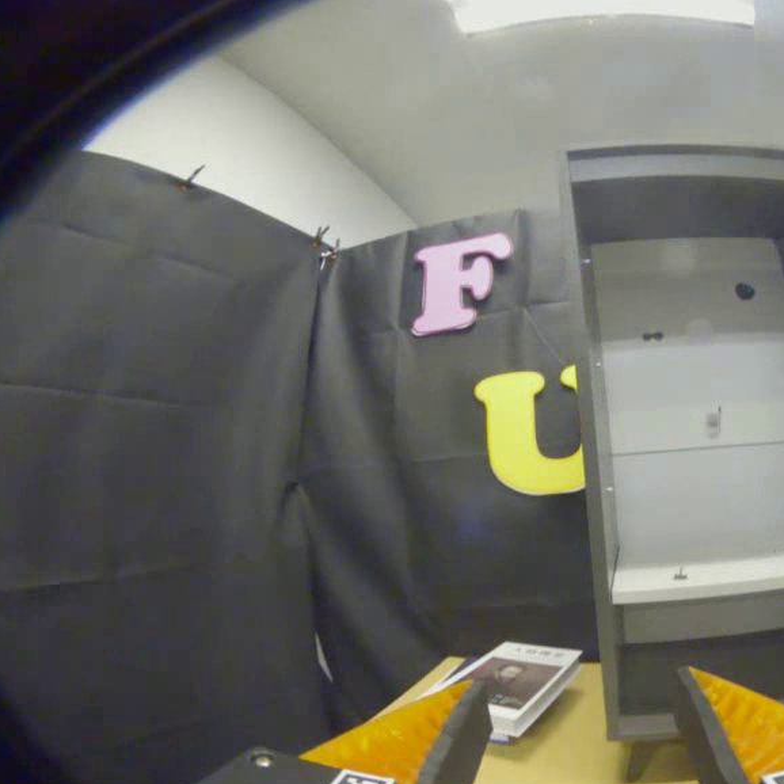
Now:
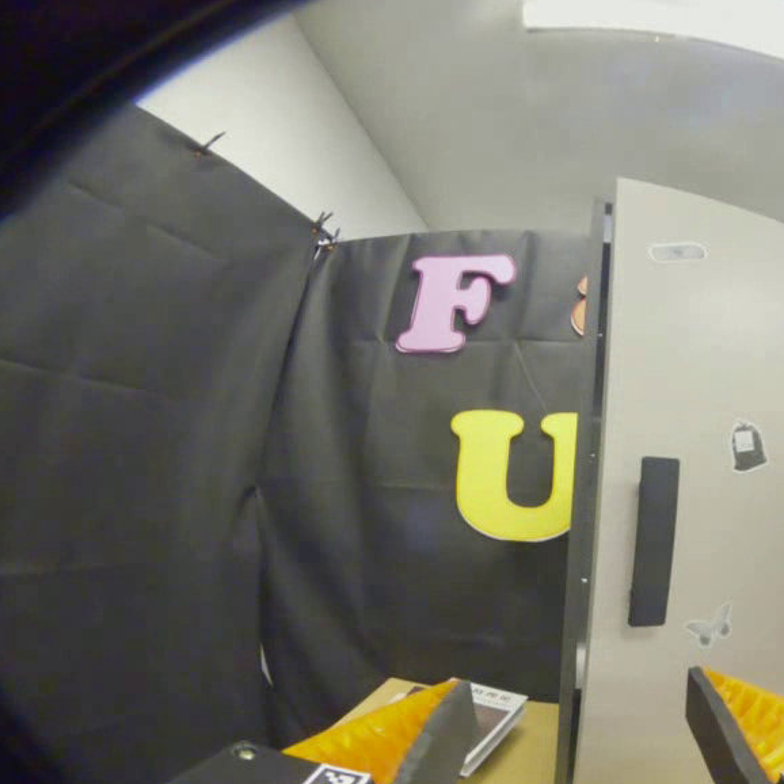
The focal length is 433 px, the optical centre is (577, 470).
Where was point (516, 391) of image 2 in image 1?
[531, 352]
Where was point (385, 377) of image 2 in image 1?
[406, 361]
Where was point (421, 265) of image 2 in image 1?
[422, 255]
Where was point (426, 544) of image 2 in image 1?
[468, 512]
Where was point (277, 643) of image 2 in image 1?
[332, 633]
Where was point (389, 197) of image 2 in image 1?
[378, 204]
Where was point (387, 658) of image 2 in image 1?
[441, 635]
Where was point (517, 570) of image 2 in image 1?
[563, 524]
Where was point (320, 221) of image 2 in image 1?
[319, 235]
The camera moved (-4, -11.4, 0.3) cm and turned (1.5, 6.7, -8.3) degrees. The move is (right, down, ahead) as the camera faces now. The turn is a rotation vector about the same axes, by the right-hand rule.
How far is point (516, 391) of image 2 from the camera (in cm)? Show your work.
Match in image 1: (531, 352)
Lens distortion: too large to triangulate
Depth by eye: about 110.3 cm
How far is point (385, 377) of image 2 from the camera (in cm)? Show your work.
Match in image 1: (406, 361)
Lens distortion: too large to triangulate
Depth by eye: about 109.3 cm
